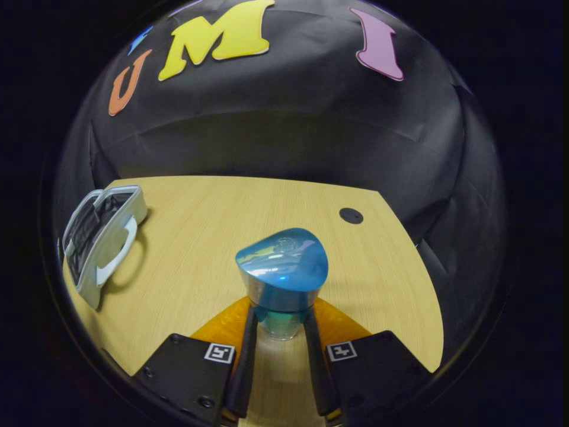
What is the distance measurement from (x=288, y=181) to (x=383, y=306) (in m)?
0.399

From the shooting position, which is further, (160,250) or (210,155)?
(210,155)

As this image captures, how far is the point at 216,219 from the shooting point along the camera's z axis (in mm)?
348

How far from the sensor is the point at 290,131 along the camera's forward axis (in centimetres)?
42.9

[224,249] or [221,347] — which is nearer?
[221,347]

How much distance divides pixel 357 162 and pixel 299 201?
22.2cm

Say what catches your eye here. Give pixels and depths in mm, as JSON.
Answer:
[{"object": "bottle", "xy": [283, 273], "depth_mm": 80}]

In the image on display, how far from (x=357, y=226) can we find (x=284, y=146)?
0.291 meters

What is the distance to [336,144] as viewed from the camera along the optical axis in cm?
44.5

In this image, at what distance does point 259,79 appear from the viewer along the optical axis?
1.091 feet

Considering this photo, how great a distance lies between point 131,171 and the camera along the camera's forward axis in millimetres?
479

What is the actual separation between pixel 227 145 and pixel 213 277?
38.9 cm

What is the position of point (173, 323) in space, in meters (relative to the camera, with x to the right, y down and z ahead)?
(-0.142, 0.161, 0.169)

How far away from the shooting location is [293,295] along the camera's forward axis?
0.268 ft

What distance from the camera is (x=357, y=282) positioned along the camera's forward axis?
0.250m

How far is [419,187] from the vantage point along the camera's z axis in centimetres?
51.2

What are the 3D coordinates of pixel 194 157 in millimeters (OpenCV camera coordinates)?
(-263, -189, 482)

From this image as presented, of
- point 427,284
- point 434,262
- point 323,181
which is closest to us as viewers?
point 427,284
